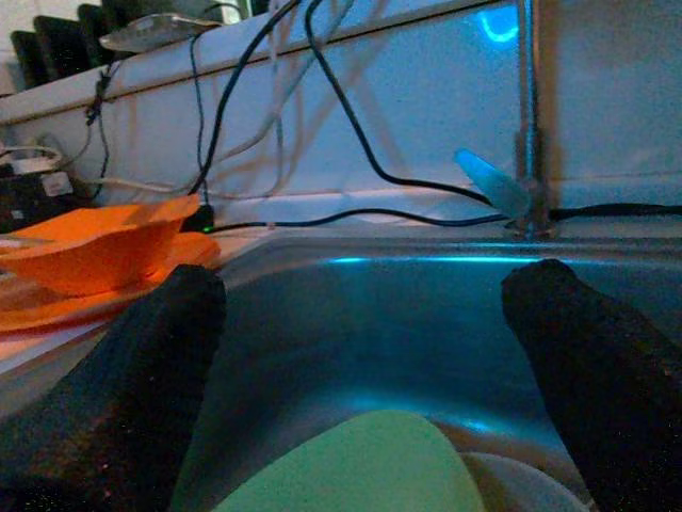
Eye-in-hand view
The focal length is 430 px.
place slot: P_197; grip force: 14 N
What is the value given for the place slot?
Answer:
The place slot is P_197.
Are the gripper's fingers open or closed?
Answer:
Open, spread wide apart
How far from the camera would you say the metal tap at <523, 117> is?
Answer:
around 34.3 centimetres
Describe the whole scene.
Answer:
Two dark gripper fingers reach over a metal sink that holds a pale green item and a whitish one. Orange dishware sits on the counter to the left, and a tap stands at the back of the sink. Black and white cables run along the wall behind, below a ledge with more objects on it.
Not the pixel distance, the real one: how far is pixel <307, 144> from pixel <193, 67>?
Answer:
around 16.5 centimetres
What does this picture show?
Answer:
It shows a metal sink with dishes in it, seen between two dark gripper fingers, with orange dishware on the counter to the left.
